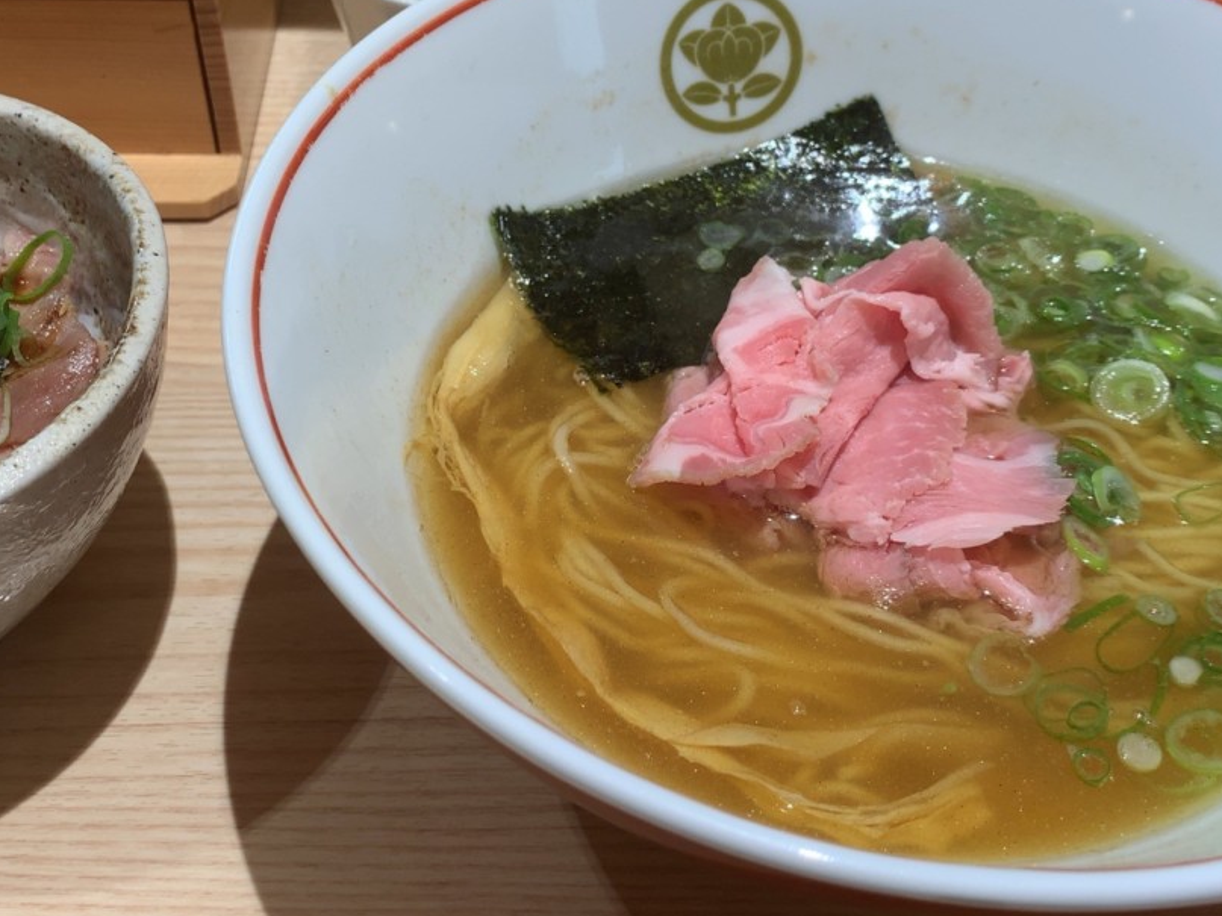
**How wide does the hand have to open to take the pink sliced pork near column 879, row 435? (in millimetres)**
72 mm.

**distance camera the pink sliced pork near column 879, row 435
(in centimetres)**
34.2 cm.

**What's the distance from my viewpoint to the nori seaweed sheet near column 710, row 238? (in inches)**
15.2 in.

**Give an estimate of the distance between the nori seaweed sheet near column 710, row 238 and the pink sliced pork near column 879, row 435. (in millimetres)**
61 mm.

